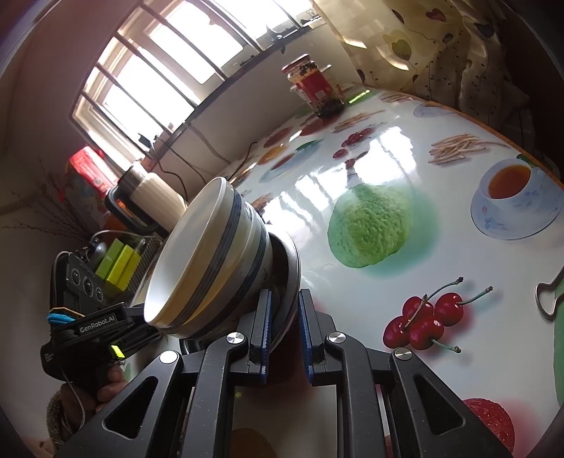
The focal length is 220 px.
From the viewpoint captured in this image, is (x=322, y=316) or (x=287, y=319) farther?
(x=287, y=319)

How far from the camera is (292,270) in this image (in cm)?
12.6

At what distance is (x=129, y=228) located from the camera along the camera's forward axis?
1.498ft

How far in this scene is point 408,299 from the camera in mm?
106

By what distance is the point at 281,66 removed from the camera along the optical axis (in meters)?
0.479

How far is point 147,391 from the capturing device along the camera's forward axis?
0.048 meters

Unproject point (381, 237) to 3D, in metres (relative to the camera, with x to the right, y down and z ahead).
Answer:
(0.071, -0.001, 0.144)

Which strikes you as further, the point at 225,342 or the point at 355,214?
the point at 355,214

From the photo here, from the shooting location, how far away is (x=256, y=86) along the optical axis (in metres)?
0.524

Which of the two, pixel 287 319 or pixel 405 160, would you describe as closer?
pixel 287 319

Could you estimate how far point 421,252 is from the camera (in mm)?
115

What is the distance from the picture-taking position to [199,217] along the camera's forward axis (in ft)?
0.556

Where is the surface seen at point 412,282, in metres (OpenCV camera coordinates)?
(0.077, 0.025, 0.110)

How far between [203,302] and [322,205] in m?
0.155

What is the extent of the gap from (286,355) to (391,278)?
0.282 ft

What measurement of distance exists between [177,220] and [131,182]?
0.176m

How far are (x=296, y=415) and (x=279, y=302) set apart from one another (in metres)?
0.075

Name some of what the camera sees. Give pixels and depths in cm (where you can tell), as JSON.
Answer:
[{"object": "kettle", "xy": [152, 197], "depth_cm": 50.3}, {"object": "metal clip", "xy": [548, 299]}]
